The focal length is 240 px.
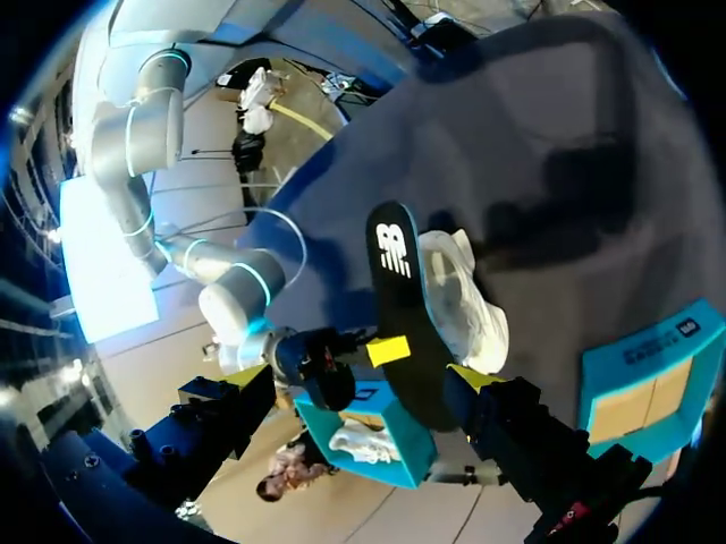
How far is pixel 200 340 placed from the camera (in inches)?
64.67

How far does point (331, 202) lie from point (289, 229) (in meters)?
0.199

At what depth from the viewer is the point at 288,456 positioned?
137.5cm

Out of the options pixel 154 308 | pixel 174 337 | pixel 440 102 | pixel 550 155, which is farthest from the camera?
pixel 174 337

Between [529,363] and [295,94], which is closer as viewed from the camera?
[529,363]

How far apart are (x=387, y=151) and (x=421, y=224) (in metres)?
0.177

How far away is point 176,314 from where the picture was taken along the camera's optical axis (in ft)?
4.927

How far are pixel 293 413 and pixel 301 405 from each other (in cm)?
206.1

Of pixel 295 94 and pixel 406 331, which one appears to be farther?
pixel 295 94

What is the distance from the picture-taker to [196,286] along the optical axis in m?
1.678

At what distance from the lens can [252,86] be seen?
61.54 inches

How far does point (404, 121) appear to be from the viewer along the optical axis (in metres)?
0.418

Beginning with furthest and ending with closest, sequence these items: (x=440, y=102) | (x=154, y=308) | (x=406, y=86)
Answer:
(x=154, y=308)
(x=406, y=86)
(x=440, y=102)

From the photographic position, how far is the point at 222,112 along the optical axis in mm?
1904

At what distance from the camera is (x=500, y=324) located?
0.377m

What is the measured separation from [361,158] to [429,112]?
19.0 centimetres

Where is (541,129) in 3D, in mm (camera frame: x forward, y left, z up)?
(262, -309, 253)

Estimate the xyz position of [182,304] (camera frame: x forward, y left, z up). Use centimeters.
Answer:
(155.1, 145.3, -21.8)

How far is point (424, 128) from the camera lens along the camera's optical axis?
39.7 cm

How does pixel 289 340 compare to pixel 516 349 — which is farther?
pixel 516 349

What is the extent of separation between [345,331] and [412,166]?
0.457m

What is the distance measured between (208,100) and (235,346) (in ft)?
9.636

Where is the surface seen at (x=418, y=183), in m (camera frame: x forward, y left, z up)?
(0.439, -0.113, 0.186)
